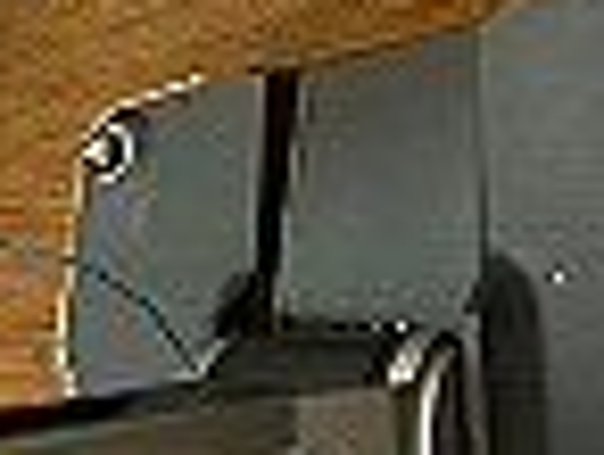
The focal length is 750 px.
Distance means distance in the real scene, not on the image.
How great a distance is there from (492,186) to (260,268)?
0.672 feet

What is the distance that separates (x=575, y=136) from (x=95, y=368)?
0.46 m

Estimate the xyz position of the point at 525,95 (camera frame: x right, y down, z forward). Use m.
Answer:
(0.151, -0.090, 0.500)

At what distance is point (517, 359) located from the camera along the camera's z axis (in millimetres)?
462

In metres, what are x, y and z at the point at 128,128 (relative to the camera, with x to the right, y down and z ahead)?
(-0.164, -0.095, 0.711)

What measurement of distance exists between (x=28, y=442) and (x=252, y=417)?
11.7 centimetres

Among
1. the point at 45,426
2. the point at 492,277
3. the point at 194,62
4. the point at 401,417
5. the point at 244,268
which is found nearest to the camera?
the point at 45,426

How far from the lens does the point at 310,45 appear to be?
0.78 m

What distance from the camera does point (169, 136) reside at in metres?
0.69

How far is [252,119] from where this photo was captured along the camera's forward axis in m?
0.64

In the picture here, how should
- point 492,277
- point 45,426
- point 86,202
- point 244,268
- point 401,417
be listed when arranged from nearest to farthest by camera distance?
point 45,426
point 401,417
point 492,277
point 244,268
point 86,202

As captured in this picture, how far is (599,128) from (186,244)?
35.1 cm

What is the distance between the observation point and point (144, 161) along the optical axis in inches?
27.66

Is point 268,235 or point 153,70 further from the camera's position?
point 153,70

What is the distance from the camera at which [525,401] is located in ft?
1.49

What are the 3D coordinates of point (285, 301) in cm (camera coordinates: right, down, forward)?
(-1.3, 6.1, 61.5)

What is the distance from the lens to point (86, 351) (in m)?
0.70

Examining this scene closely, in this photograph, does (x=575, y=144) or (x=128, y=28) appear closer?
(x=575, y=144)

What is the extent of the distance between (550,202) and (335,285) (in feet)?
0.62

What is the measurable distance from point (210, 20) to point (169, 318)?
0.40 metres

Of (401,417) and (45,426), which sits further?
(401,417)

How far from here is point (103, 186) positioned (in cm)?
72.6

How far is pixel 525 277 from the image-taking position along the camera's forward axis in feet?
1.55
